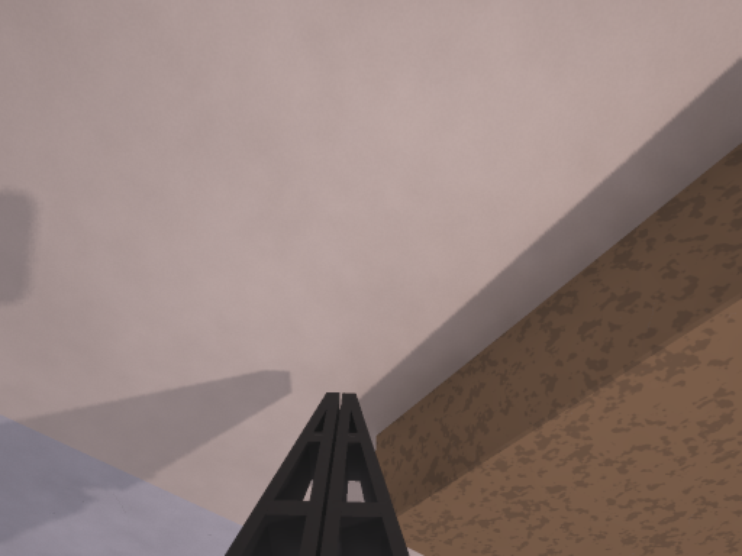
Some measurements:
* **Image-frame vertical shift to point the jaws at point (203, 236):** Up
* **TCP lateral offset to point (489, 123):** Right: 45 mm
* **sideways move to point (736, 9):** Right: 103 mm
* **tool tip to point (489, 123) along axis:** 21 mm
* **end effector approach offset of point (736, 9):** 17 mm
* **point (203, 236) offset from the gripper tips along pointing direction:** 26 mm
